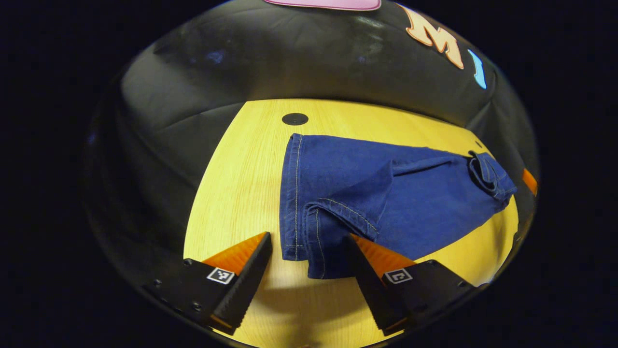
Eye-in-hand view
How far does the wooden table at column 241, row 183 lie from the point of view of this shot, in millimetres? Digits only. 179
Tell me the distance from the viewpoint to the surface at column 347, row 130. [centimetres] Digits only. 27.7
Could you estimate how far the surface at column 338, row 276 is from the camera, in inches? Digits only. 4.5
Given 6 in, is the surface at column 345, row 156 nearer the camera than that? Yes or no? no
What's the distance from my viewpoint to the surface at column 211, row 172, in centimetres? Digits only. 18.9
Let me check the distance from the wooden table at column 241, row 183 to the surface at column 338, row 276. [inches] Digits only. 6.3
